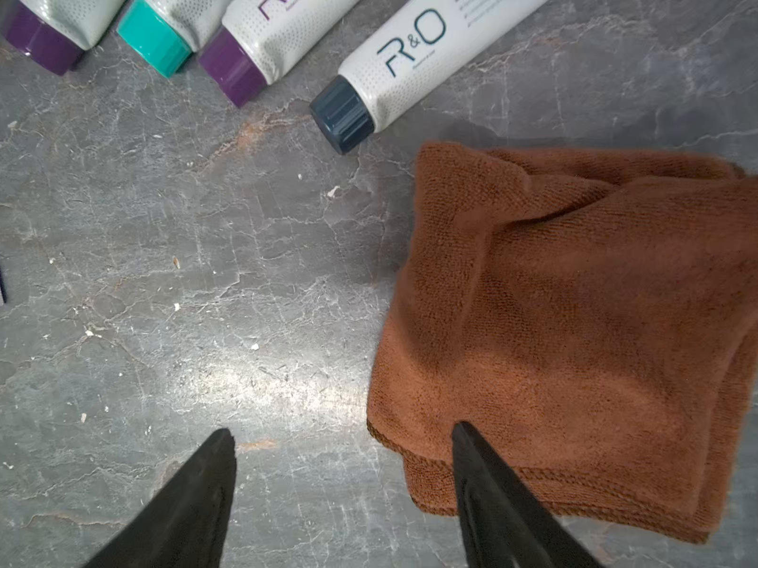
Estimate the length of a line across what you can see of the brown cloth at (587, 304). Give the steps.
True span ≈ 16.2 cm
Edge pixels: (564, 514), (605, 150)
Apparent span = √((605 − 564)² + (514 − 150)²) = 366 px
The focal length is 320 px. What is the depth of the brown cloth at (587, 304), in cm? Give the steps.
Distance = focal length × true span / apparent span = 320 × 16.2 / 366 = 14.2 cm
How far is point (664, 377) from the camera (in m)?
0.131
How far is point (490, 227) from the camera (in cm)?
13.7
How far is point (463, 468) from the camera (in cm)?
8.4
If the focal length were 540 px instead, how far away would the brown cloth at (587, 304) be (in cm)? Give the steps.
Distance = focal length × true span / apparent span = 540 × 16.2 / 366 = 23.9 cm
